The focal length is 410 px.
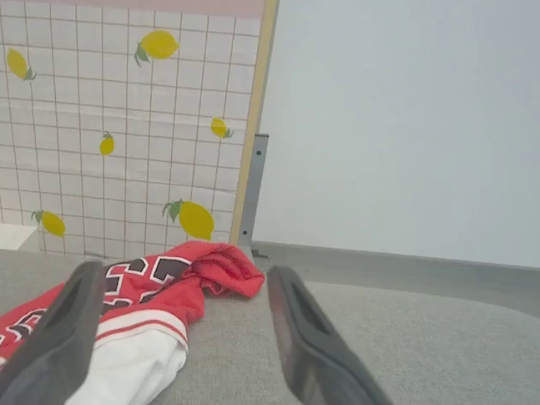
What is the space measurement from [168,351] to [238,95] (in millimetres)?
589

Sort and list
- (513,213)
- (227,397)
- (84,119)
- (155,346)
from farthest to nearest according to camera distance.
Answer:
(513,213), (84,119), (227,397), (155,346)

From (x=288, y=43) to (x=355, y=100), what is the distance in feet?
0.625

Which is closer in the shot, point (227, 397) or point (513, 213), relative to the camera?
point (227, 397)

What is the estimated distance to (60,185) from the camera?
30.45 inches

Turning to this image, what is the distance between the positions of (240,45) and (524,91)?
634 millimetres

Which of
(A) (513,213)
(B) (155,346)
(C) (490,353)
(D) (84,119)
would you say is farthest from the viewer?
(A) (513,213)

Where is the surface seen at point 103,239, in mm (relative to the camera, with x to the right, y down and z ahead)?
(-354, 78, 828)

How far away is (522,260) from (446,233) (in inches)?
8.59

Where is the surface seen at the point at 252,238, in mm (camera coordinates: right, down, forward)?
(-47, 92, 1059)

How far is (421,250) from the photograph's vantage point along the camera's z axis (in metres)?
1.128

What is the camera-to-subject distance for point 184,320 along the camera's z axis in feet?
0.933

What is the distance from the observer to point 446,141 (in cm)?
102.5

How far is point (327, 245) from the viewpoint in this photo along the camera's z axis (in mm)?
1093

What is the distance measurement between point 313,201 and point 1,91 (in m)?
0.723

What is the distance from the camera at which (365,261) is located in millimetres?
1119

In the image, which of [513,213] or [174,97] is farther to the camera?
[513,213]

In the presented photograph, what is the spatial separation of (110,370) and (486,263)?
1.140 m

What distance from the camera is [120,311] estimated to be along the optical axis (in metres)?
0.239

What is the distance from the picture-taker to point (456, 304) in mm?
465

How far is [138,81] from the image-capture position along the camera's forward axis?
72.4cm

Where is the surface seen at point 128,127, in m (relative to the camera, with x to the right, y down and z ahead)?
(-0.264, -0.144, 0.751)
